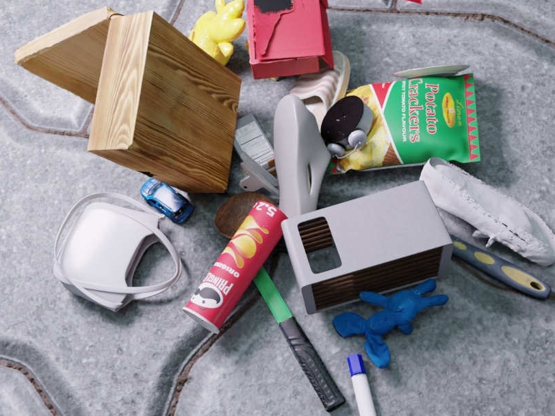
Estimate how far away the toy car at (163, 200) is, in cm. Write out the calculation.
Edge pixels: (143, 183), (189, 216)
Actual size: about 10.7 cm
Size in the image = sqrt((189 - 143)^2 + (216 - 183)^2) = 57 px
Focal length: about 630 px
Depth = focal length * actual size / size in the image = 630 * 10.7 / 57 = 118.3 cm
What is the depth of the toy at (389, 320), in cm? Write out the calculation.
Edge pixels: (435, 280), (367, 354)
Actual size: about 15.4 cm
Size in the image = sqrt((435 - 367)^2 + (354 - 280)^2) = 100 px
Depth = focal length * actual size / size in the image = 630 * 15.4 / 100 = 97.0 cm
